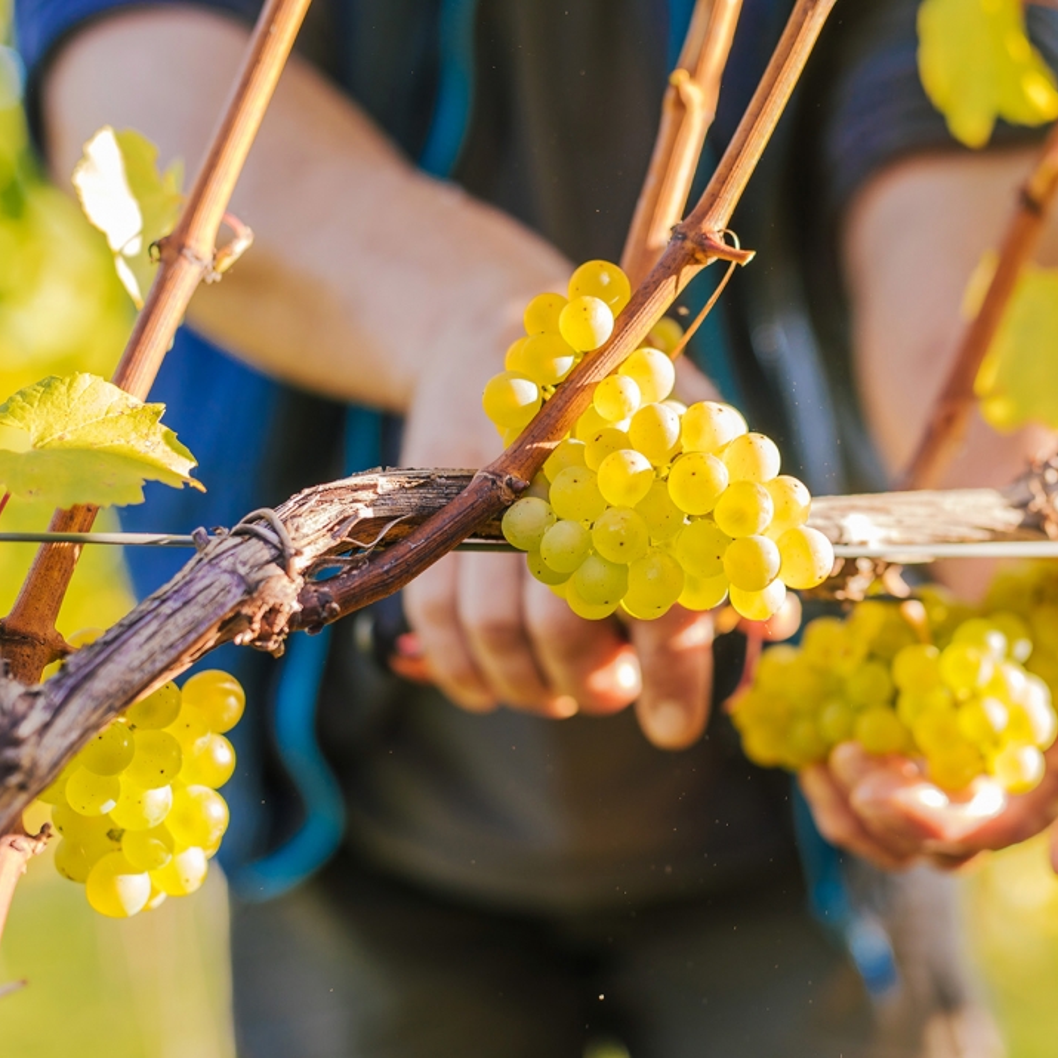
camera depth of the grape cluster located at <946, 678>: 0.49 meters.
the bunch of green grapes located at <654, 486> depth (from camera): 0.36 meters.
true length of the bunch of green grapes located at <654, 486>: 0.09 meters.
